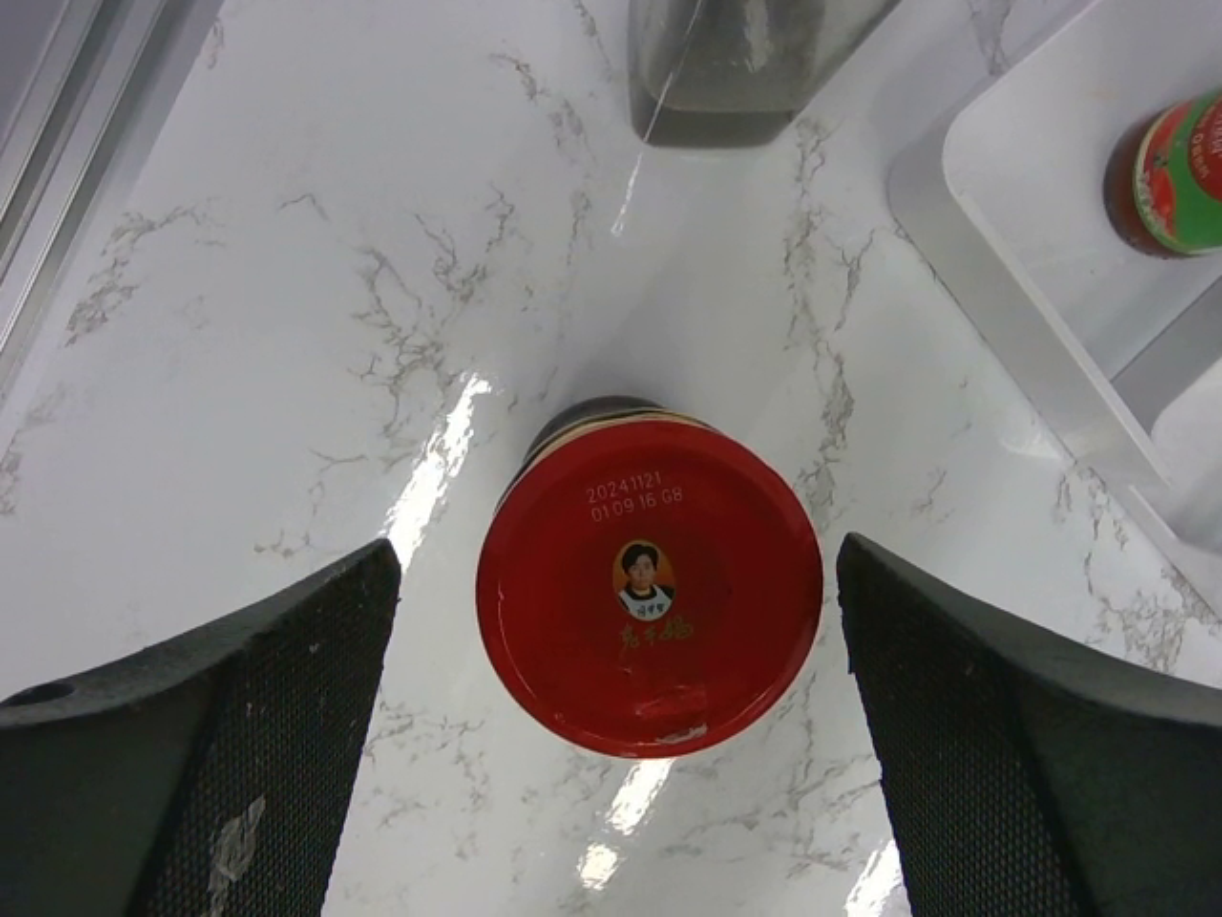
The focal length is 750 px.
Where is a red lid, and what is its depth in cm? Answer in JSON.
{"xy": [652, 583], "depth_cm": 13.8}
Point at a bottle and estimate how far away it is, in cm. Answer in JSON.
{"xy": [1165, 167], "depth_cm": 24.1}
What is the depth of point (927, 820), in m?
0.104
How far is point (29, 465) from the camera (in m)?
0.258
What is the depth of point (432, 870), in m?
0.286
